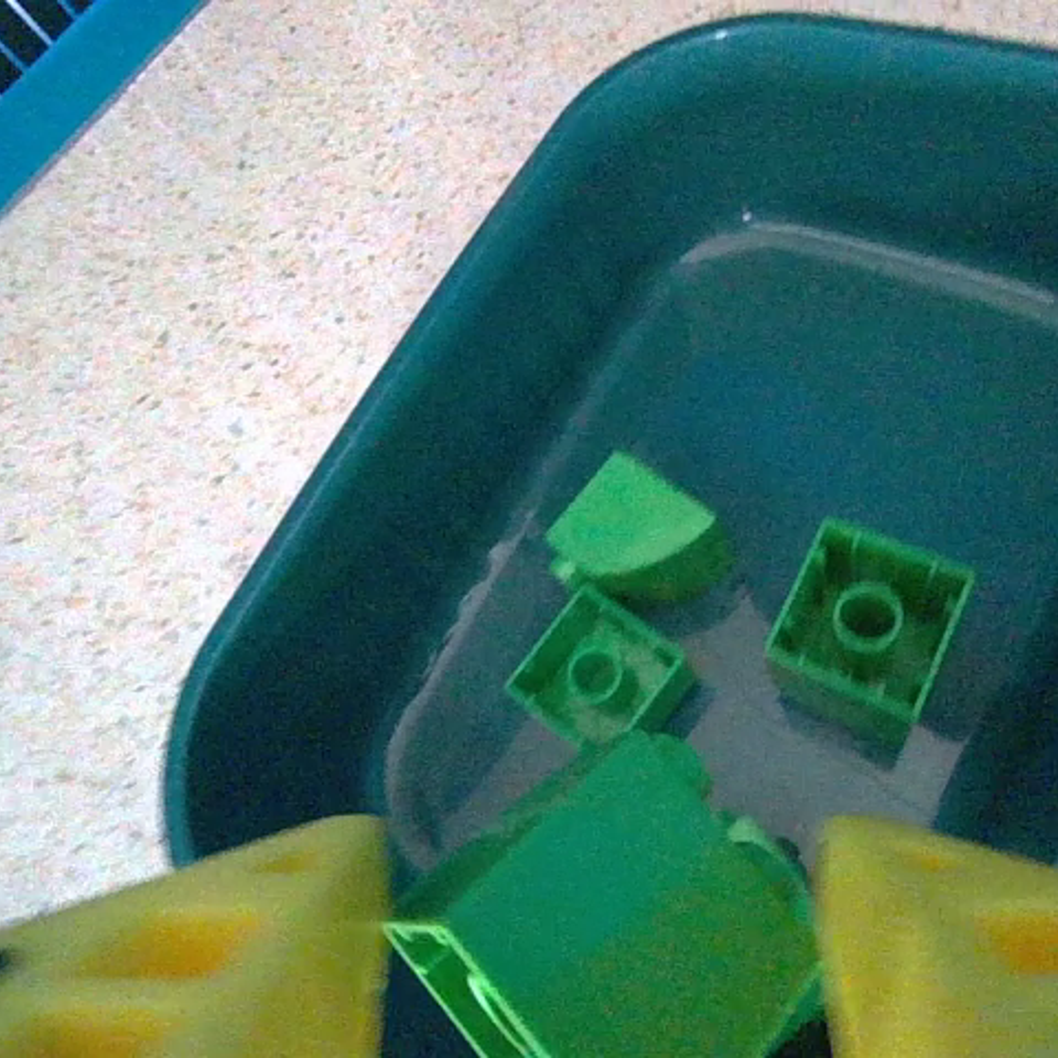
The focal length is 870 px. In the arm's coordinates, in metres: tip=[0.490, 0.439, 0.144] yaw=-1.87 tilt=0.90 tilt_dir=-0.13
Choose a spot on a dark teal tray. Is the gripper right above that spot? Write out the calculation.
Dark teal tray: at (942, 292)
Where the gripper would land: (602, 858)
Error right in the image ≈ 0.075 m
Error up in the image ≈ 0.153 m
Image right, in the arm's axes = (cos(yaw), sin(yaw)) = (cos(-1.87), sin(-1.87)) = (-0.295, -0.956)
Image up, in the arm's axes = (-sin(yaw), cos(yaw)) = (0.956, -0.295)
Move = error right · image right + error up · image up = 0.075 · (-0.295, -0.956) + 0.153 · (0.956, -0.295) = (0.124, -0.117) m
New position = tip + move = (0.490, 0.439) + (0.124, -0.117) = (0.614, 0.322) m
Distance to move = √(0.124² + (-0.117)²) = 0.170 m
Lined up (within 0.02 m)? 0.170 ≥ 0.02, so no
